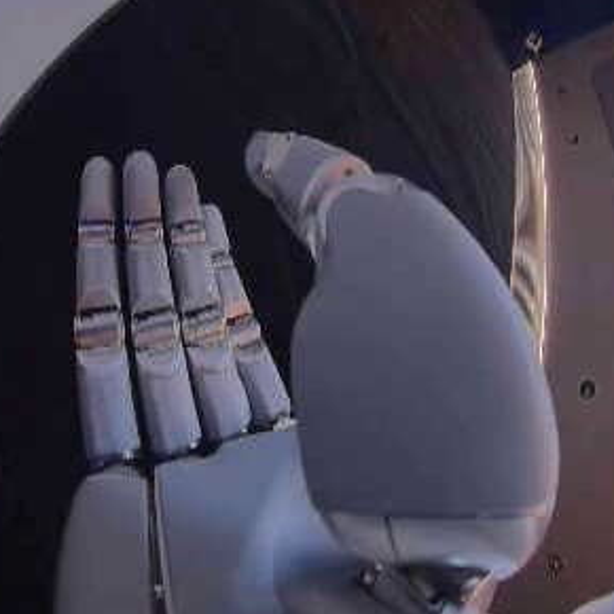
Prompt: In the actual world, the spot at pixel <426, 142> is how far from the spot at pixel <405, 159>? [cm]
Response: 17.1

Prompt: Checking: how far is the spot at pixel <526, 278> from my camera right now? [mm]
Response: 1265

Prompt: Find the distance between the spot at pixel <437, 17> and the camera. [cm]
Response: 106.4

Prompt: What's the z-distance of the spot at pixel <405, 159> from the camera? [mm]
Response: 833

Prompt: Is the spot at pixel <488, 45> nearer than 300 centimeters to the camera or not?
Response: Yes.

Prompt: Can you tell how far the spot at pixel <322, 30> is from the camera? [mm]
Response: 642

